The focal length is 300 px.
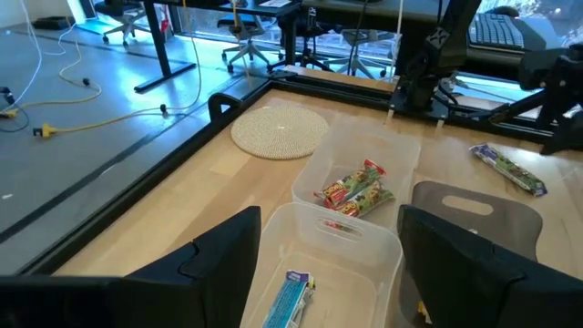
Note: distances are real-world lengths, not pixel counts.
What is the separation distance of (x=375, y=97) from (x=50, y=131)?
271.0 cm

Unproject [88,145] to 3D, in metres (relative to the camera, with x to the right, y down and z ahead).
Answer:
(-1.566, -0.167, 2.228)

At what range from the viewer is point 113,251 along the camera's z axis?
0.385 meters

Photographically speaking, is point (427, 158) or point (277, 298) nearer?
point (277, 298)

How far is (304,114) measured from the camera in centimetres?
66.9

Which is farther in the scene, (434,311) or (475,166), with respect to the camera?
(475,166)

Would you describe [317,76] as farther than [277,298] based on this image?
Yes

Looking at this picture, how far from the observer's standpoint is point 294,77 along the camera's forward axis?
814mm

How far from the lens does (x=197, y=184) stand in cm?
48.8

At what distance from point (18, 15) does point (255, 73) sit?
380.7 cm

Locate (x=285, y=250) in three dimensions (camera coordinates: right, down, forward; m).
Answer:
(-0.011, 0.107, 0.380)

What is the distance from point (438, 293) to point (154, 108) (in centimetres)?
300.2

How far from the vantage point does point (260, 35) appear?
333.0 cm

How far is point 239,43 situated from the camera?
3.661 m

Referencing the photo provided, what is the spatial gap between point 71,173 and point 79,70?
2.083m

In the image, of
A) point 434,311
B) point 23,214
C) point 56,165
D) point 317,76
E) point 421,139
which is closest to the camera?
point 434,311

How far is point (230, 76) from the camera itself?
333.3cm

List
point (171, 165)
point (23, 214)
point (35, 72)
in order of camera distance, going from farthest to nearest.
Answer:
point (35, 72)
point (23, 214)
point (171, 165)

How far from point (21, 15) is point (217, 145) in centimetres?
570.6

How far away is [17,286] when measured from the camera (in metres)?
0.036

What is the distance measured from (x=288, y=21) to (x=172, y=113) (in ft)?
4.282

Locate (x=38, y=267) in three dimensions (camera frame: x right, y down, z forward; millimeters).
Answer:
(-305, 120, 349)

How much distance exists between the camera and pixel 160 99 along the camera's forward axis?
2867 millimetres
